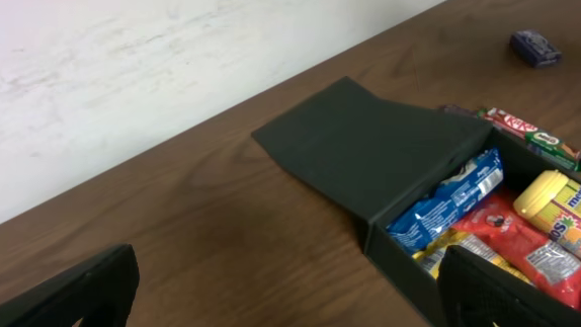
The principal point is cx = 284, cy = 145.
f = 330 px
Operator: Quick one: the lid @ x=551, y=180 relative to the gripper fingertips, in millimeters, axes x right, y down, z forward?
Robot: (267, 2, 230)
Operator: Where does the blue packet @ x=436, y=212 lie, in millimeters, relative to the point between the gripper's closed fingertips? Use camera axes x right, y down, z forward.
Robot: (166, 39, 259)
